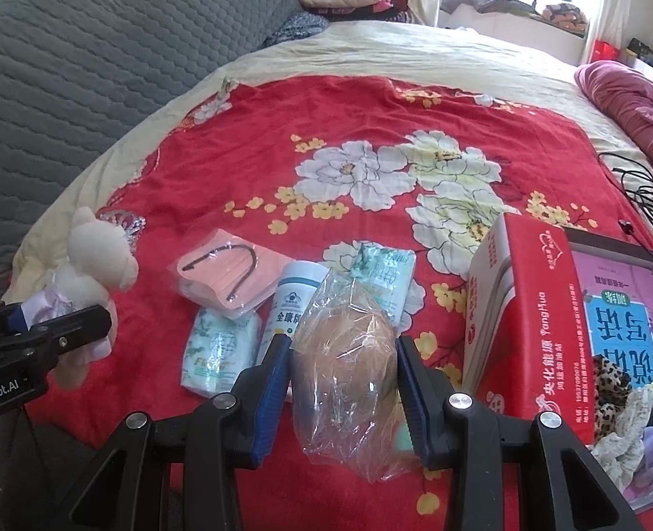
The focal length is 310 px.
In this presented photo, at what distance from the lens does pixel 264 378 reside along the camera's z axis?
0.09 m

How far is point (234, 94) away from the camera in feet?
1.90

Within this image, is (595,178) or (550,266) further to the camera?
(595,178)

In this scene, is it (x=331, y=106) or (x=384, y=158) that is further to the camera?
(x=331, y=106)

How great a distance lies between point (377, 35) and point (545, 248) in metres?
1.27

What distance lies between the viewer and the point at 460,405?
7.1 centimetres

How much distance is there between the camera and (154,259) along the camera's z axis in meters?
0.32

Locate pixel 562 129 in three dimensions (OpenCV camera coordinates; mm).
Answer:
(487, -286, 450)

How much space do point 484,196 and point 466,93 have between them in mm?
353

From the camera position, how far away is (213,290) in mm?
248

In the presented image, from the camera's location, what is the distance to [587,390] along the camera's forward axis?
12.2 cm

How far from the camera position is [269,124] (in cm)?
49.8

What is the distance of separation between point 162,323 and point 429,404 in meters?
0.27

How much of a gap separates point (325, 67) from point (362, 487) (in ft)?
2.89

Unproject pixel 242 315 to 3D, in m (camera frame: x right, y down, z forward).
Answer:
(-0.069, 0.041, 0.242)

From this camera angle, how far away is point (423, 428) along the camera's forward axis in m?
0.07

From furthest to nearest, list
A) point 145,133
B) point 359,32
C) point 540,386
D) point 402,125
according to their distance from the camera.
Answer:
point 359,32, point 145,133, point 402,125, point 540,386

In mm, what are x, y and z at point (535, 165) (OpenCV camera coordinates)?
(328, -159, 382)

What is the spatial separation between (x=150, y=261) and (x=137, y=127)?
1.714 feet

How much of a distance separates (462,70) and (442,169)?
1.911 feet

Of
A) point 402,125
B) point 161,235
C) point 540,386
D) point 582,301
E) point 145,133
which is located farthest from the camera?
point 145,133

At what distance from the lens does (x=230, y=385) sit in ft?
0.69

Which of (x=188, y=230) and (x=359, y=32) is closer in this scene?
(x=188, y=230)
